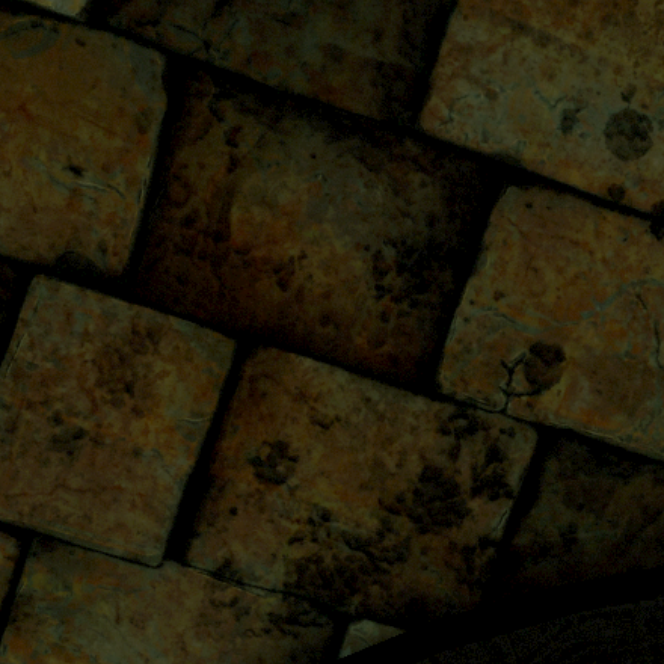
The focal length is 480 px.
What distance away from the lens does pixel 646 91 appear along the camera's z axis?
1343 millimetres

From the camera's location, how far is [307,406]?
4.38ft

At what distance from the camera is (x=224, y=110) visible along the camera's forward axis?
1.34 metres

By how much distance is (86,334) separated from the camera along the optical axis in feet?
4.39

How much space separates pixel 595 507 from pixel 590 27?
1343 millimetres

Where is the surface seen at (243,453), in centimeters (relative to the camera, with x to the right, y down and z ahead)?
(-24, 34, 134)

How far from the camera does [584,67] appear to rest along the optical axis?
4.41ft

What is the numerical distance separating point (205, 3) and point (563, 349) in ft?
4.40

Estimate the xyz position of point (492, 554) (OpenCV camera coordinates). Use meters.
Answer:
(0.46, 0.64, 1.33)

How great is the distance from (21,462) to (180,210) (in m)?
0.81

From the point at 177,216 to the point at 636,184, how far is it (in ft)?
4.17

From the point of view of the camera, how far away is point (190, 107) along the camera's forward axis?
1.34 metres

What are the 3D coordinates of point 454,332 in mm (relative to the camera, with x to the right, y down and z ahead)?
(345, 5, 1337)

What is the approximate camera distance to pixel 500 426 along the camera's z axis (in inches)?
52.5

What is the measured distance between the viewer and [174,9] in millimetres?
1347

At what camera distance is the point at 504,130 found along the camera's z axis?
1.34 metres

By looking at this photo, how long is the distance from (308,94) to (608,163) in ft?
2.79

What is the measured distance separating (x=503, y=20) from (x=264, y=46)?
649 mm
